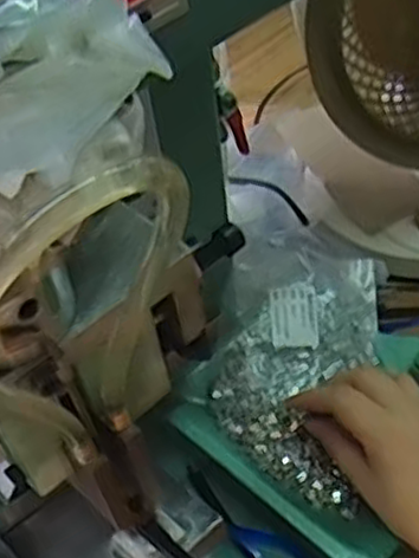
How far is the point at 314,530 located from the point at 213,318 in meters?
0.16

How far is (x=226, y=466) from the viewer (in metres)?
0.49

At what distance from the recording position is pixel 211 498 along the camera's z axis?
505mm

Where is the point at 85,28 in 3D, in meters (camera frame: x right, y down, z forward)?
(-0.027, -0.055, 0.191)

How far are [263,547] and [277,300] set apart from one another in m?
0.16

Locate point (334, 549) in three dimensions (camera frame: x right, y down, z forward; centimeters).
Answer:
(7.2, 15.5, 44.4)

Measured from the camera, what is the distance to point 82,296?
288mm

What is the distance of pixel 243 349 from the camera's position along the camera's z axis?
53.2 cm

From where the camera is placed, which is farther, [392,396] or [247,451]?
[247,451]

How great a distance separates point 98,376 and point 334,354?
272mm

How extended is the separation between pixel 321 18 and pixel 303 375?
0.22 m

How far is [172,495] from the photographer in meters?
0.35

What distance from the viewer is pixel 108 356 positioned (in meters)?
0.28

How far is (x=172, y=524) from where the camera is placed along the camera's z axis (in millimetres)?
339

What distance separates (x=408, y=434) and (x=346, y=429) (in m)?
0.04

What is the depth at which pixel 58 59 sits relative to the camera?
191mm

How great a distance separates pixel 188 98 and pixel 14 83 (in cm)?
24.0

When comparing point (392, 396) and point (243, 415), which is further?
point (243, 415)

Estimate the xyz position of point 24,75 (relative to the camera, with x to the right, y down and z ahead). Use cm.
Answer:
(-4.1, -4.5, 19.2)

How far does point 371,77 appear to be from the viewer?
1.764 feet
